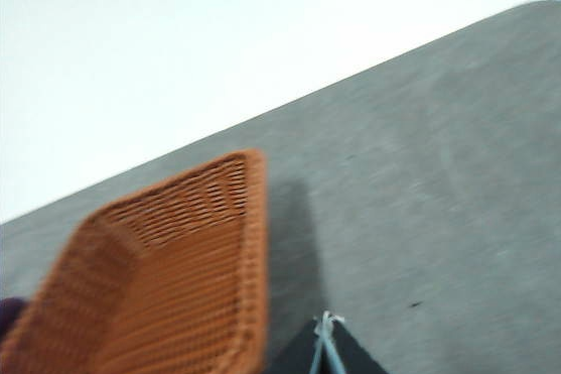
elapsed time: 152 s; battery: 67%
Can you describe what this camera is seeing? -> An orange-brown woven basket, empty as far as can be seen, sits on a plain grey surface that appears tilted in the frame. The background beyond the surface is bright white. The tip of what looks like a gripper pokes in at the bottom, and a small part of something dark purple shows at the left edge.
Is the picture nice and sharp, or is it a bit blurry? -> It's rather blurry, with soft edges throughout.
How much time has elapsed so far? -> 152 seconds have elapsed.
How far off are the gripper fingertips from the basket near (150, 292), in centimeters? No need to be exact. Number only. -> 29
